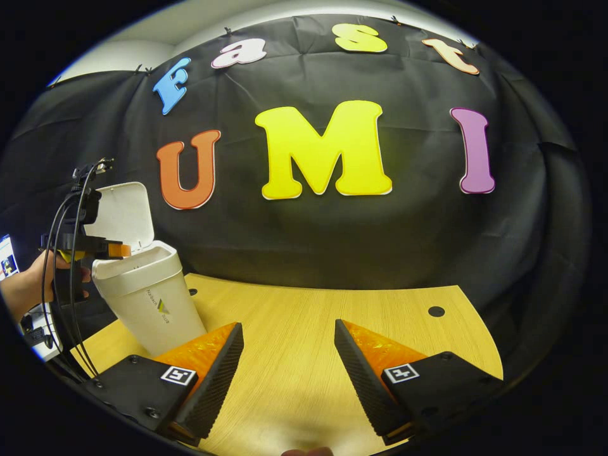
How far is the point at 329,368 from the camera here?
34.0 cm

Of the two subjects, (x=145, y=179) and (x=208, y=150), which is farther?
(x=145, y=179)

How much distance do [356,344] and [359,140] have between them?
1.677ft

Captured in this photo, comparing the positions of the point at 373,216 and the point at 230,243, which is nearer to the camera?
the point at 373,216

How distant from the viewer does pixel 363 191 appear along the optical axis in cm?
51.0

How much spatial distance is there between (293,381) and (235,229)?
1.726ft

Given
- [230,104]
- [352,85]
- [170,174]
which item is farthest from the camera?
[170,174]

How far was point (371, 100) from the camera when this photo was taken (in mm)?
435

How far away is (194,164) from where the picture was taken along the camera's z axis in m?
0.584

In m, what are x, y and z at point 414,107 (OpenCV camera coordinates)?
(0.317, -0.384, 0.409)

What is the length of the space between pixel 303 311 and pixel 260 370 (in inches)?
10.00

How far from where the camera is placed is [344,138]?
18.79 inches

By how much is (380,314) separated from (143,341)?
0.630m

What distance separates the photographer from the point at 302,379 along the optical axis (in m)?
0.311

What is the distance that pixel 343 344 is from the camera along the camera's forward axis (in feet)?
0.383

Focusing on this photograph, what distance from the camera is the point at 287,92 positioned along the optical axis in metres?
0.478

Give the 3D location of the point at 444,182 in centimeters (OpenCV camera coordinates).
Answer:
(38.4, -14.0, 44.1)
